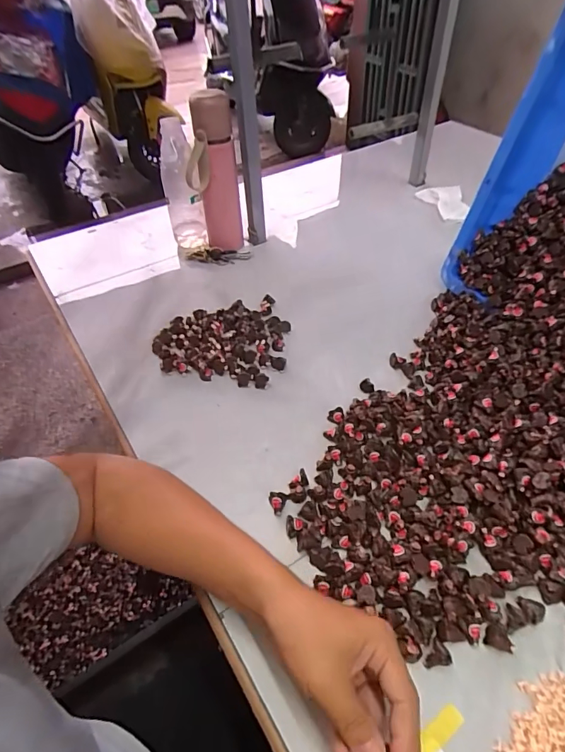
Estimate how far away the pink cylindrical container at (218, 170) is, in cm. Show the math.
Edge pixels: (202, 89), (219, 249)
Actual size ~ 29.5 cm
Apparent size = sqrt((219 - 202)**2 + (249 - 89)**2) = 161 px
Focal length ~ 450 px
Distance from the camera = focal length * actual size / apparent size = 450 * 29.5 / 161 = 82.5 cm
